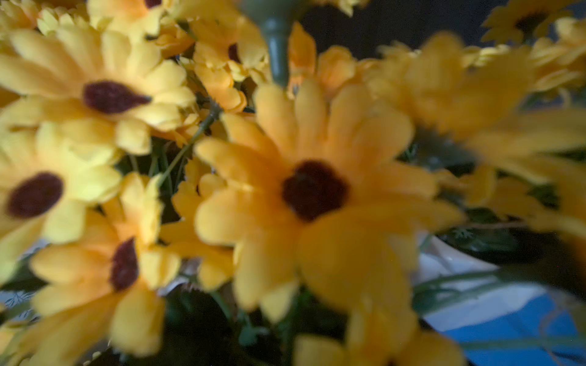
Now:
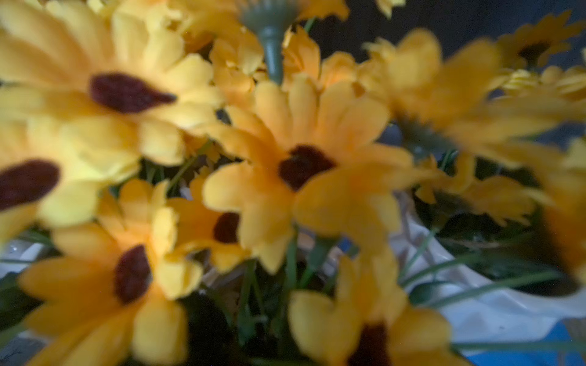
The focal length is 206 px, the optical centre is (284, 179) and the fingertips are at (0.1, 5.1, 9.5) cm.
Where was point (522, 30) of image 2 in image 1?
[515, 1]
